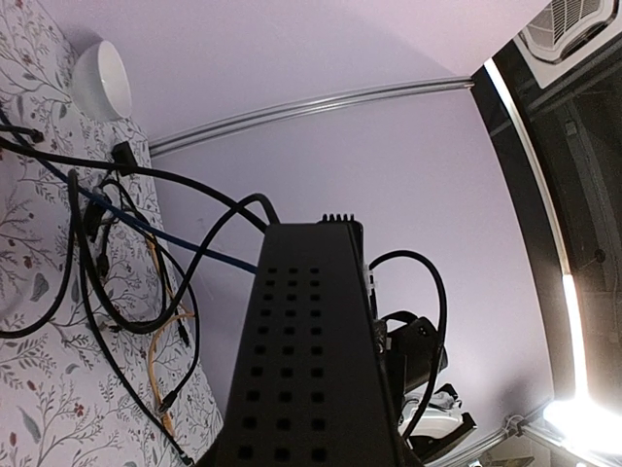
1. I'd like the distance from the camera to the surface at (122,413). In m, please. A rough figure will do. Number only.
0.29
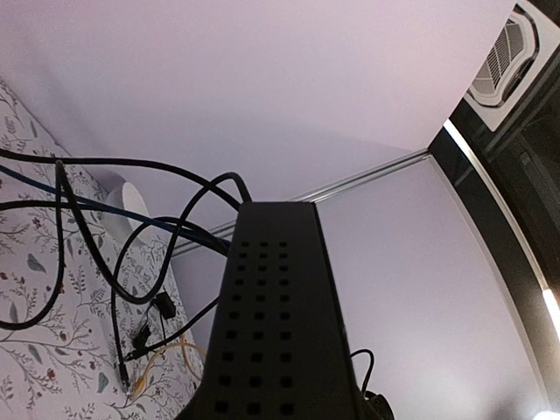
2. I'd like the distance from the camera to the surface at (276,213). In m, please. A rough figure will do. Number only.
0.10
